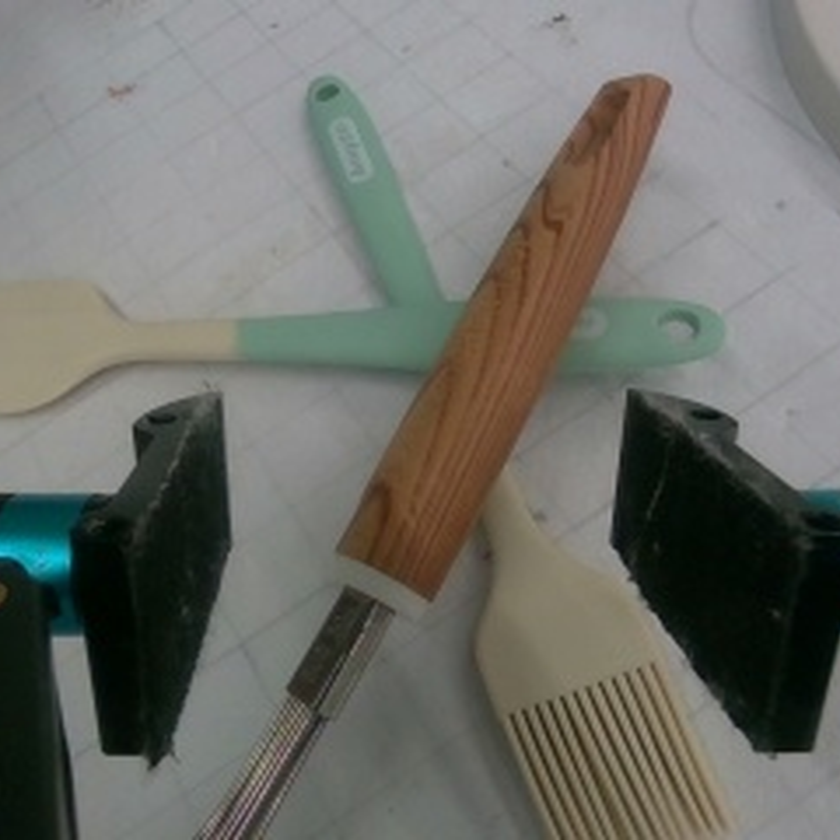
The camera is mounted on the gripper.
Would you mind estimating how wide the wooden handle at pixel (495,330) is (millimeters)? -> Somewhere near 19 millimeters.
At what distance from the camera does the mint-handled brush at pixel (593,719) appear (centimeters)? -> Around 13.3 centimeters.
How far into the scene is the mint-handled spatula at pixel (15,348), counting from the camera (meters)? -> It's 0.206 meters away.
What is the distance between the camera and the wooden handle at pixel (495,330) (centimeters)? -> Close to 13.9 centimeters.
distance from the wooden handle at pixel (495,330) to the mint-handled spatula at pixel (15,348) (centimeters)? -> Approximately 13.5 centimeters.
